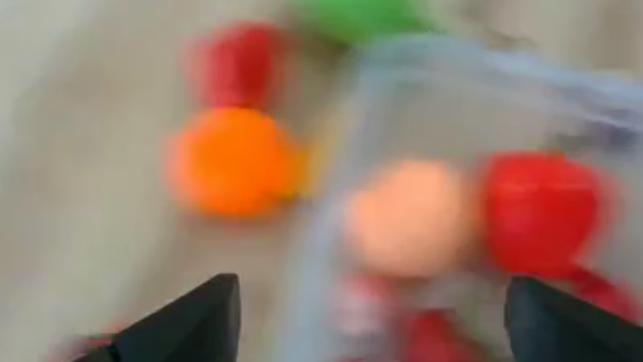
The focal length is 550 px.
How much farther the surface at x=184, y=50 is than the surface at x=494, y=203 from the camera: 8.0 cm.
From the camera, the surface at x=22, y=333 is more distant than the surface at x=142, y=342 by 17.4 cm.
The distance from the surface at x=637, y=118 to the surface at x=466, y=90 is 9.6 cm.
The z-distance from the camera to the surface at x=637, y=118 is 30.6 cm.
The estimated distance from the surface at x=142, y=342 to the surface at x=494, y=203 is 19.0 cm.
Of the surface at x=308, y=299 and the surface at x=466, y=90, the one farther from the camera is the surface at x=466, y=90.
